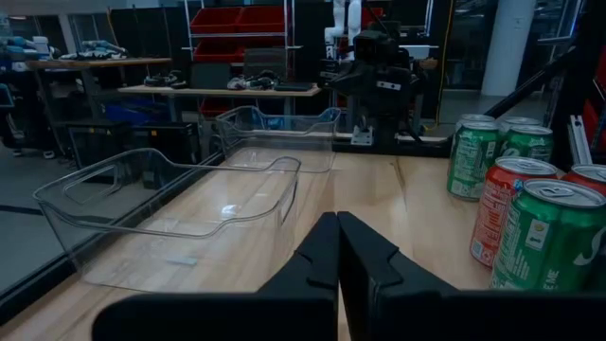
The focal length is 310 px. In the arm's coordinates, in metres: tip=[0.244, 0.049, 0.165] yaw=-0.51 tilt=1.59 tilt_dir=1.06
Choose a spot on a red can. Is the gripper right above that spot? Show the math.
Red can: at (588, 174)
Where the gripper would land: below the image
Gap right in the image ≈ 0.267 m
Gap up in the image ≈ 0.183 m
Image right, in the arm's axes = (cos(yaw), sin(yaw)) = (cos(-0.51), sin(-0.51)) = (0.873, -0.488)
Image up, in the arm's axes = (-sin(yaw), cos(yaw)) = (0.488, 0.873)
Move = gap right × image right + gap up × image up = 0.267 × (0.873, -0.488) + 0.183 × (0.488, 0.873) = (0.322, 0.029) m
New position = tip + move = (0.244, 0.049) + (0.322, 0.029) = (0.566, 0.078) m
Length of the move = √(0.322² + 0.029²) = 0.323 m
Lined up (within 0.02 m)? 0.323 ≥ 0.02, so no
